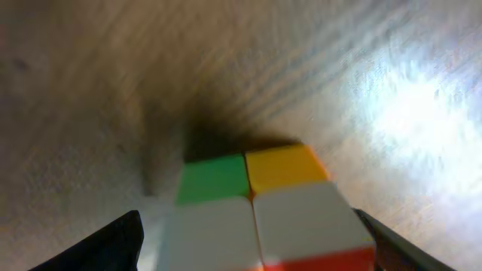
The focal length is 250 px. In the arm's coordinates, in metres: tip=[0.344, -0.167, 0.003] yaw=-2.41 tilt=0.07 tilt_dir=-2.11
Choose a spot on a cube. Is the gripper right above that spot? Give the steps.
Cube: pixel (313, 234)
Going straight down, the gripper lands at: (236, 202)
Offset right in the image: about 0.016 m
Offset up in the image: about 0.023 m (measured parallel to the ground, though from here the point appears below the landing spot)
Image right, in the arm's axes = (cos(yaw), sin(yaw)) = (cos(-2.41), sin(-2.41)) = (-0.744, -0.668)
Image up, in the arm's axes = (-sin(yaw), cos(yaw)) = (0.668, -0.744)
Move = offset right * image right + offset up * image up = 0.016 * (-0.744, -0.668) + 0.023 * (0.668, -0.744) = (0.003, -0.028) m
Target = tip + move = (0.344, -0.167) + (0.003, -0.028) = (0.347, -0.195) m
Length of the move = sqrt(0.003^2 + (-0.028)^2) = 0.028 m
Lined up (within 0.02 m)? 0.028 >= 0.02, so no
